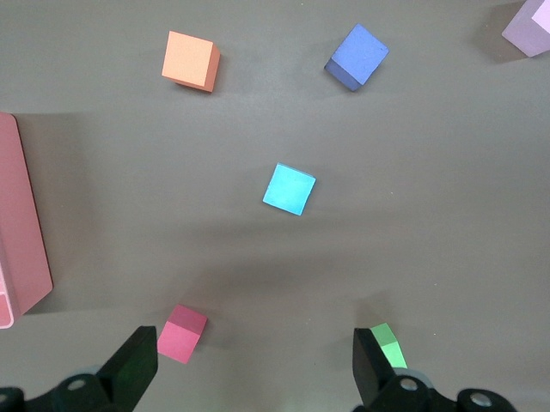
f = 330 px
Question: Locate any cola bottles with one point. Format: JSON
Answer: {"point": null}

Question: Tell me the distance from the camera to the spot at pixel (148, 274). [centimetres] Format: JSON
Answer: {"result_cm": 57.5}

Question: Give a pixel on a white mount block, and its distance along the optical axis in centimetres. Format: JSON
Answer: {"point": null, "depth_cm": null}

